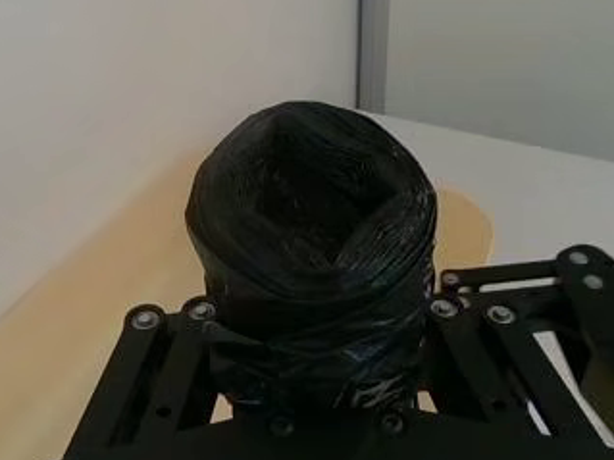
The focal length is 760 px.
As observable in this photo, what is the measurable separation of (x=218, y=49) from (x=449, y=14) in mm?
394

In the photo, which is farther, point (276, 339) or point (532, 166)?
point (532, 166)

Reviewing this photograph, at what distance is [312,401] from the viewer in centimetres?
13.3

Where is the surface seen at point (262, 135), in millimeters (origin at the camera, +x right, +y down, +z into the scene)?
(-8, -18, 140)

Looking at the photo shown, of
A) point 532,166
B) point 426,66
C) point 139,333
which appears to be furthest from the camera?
point 426,66

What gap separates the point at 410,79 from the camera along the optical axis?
97.4 cm

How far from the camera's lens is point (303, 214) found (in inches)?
5.51

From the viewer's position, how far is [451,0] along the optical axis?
35.61 inches

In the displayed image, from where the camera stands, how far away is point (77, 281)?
1.722 feet

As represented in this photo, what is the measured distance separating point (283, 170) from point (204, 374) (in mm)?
43

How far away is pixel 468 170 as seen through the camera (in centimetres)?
81.6

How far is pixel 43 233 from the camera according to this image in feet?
1.591

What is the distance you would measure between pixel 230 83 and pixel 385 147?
555mm

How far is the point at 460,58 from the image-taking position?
938 mm

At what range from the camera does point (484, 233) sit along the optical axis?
1.964 feet

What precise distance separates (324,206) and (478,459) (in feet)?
0.165

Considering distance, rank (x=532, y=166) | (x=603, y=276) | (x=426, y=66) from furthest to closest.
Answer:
1. (x=426, y=66)
2. (x=532, y=166)
3. (x=603, y=276)

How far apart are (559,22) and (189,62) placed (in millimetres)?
493

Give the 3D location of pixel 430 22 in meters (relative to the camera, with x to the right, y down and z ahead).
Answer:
(0.153, -0.258, 0.928)

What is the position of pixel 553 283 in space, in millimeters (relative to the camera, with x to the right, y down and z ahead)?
(77, 17, 240)

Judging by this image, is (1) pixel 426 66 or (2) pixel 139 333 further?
(1) pixel 426 66

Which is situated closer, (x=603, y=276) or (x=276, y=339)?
(x=276, y=339)

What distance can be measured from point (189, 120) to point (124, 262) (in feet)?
0.430
